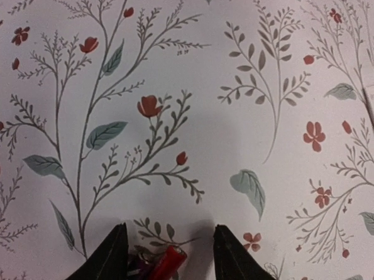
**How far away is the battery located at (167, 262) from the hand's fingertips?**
1.5 cm

